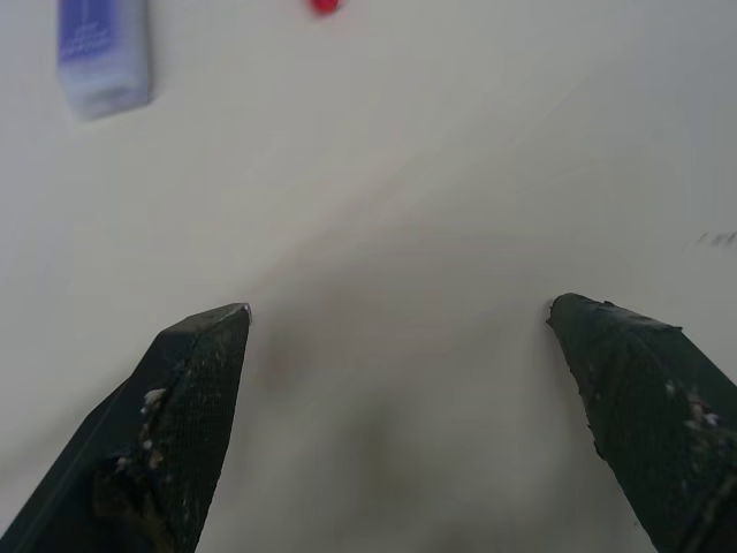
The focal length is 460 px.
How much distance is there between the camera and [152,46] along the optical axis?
0.15 m

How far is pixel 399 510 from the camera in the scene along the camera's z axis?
0.322ft

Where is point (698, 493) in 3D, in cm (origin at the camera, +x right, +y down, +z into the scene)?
(4.3, 2.8, 5.9)

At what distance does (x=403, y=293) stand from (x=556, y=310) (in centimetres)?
3.6

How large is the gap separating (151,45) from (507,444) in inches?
6.52

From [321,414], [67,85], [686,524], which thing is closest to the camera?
[686,524]

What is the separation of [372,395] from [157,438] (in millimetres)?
55

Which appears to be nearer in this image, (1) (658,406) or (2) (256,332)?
(1) (658,406)

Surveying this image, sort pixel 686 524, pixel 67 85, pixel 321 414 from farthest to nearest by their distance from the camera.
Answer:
pixel 67 85 > pixel 321 414 > pixel 686 524

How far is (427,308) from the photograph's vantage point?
0.368 ft

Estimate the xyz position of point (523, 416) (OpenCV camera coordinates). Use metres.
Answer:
(0.034, 0.030, 0.101)

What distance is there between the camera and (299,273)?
119 mm

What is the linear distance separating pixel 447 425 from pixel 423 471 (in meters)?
0.01

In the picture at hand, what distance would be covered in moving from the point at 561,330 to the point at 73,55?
0.520 ft

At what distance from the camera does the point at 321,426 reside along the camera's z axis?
0.10 meters

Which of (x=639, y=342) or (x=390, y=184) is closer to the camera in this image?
(x=639, y=342)

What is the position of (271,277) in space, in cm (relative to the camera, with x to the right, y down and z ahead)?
(-2.5, -0.1, 11.9)

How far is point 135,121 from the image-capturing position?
0.478ft

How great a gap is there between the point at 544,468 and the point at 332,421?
1.84 inches

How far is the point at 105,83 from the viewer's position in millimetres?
138

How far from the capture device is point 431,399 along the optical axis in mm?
105

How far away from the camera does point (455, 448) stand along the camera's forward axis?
3.98 inches
